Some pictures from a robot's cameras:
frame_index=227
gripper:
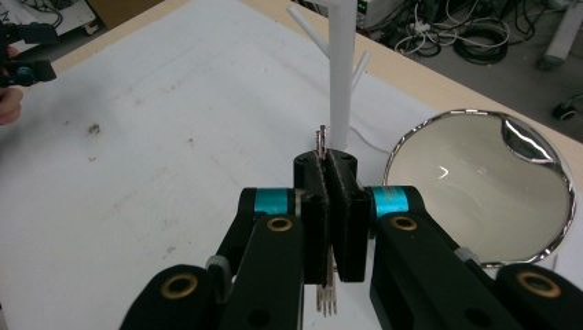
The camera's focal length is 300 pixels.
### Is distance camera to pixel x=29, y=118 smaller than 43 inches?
Yes.

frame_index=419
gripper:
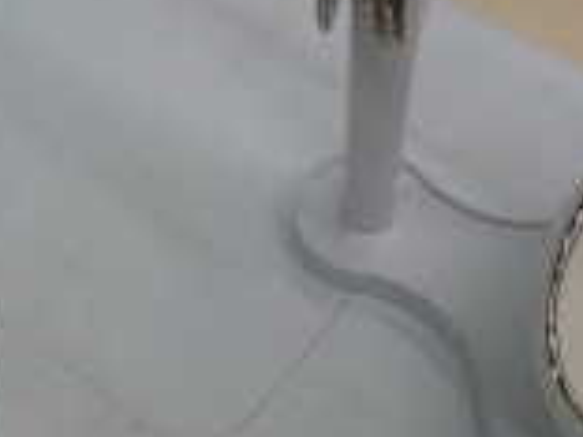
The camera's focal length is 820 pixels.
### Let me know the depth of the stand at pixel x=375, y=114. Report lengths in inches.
Approx. 10.3 inches.

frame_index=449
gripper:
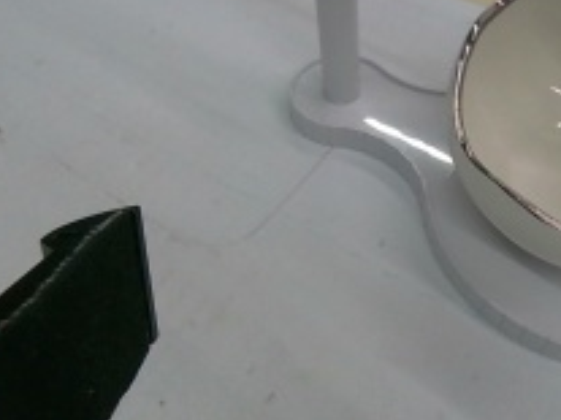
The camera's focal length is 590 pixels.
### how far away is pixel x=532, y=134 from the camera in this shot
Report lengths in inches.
Approx. 10.8 inches.

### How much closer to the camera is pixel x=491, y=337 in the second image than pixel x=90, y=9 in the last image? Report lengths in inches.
4.9 inches.

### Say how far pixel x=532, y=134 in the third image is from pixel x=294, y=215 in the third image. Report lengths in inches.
Approx. 4.9 inches.

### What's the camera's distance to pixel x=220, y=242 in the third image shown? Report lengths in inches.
Approx. 11.6 inches.

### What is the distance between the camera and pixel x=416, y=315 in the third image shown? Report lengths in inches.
Approx. 10.3 inches.

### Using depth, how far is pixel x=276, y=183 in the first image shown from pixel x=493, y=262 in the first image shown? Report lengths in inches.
Approx. 8.6 inches.

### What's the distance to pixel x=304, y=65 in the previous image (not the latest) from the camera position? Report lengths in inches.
Approx. 15.0 inches.

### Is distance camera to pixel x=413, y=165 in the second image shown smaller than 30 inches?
Yes.

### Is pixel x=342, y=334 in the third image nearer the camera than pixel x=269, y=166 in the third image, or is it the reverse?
Pixel x=342, y=334 in the third image.

